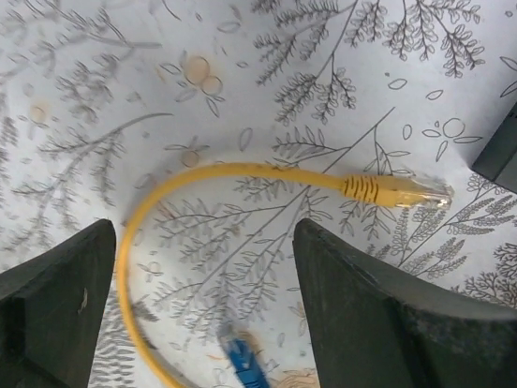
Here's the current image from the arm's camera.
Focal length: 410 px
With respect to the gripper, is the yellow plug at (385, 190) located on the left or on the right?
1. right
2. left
1
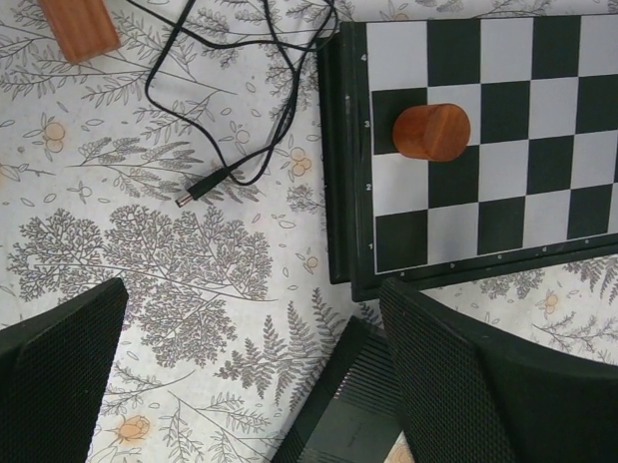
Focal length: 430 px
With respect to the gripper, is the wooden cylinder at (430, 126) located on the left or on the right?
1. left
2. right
2
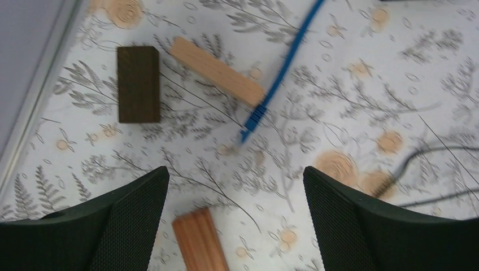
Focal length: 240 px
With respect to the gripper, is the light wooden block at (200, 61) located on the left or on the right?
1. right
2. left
2
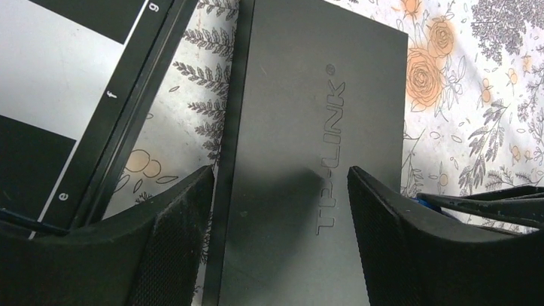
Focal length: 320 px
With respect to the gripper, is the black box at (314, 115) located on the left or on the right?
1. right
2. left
1
